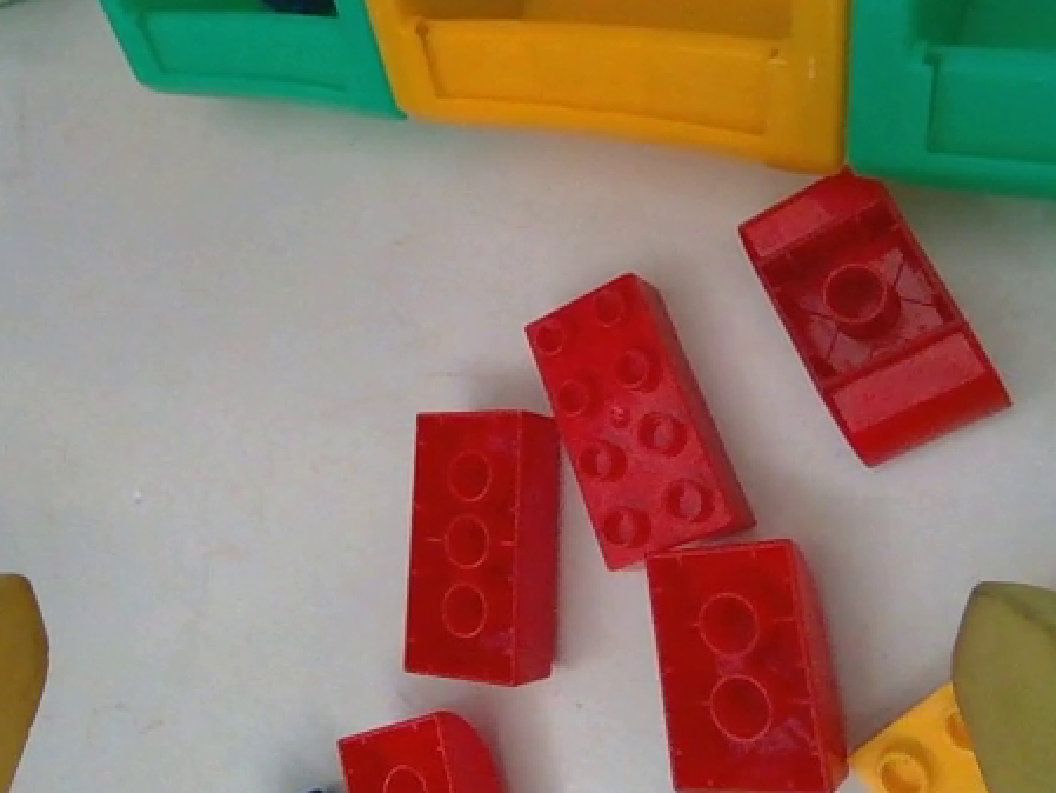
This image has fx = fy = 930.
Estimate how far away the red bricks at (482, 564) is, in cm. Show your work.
Real size: about 6.3 cm
Edge pixels: (479, 680), (487, 412)
Apparent size = sqrt((487 - 479)^2 + (680 - 412)^2) = 268 px
Distance = focal length * real size / apparent size = 930 * 6.3 / 268 = 21.9 cm
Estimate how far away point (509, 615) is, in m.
0.217
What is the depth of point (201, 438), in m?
0.311
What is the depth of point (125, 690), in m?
0.303
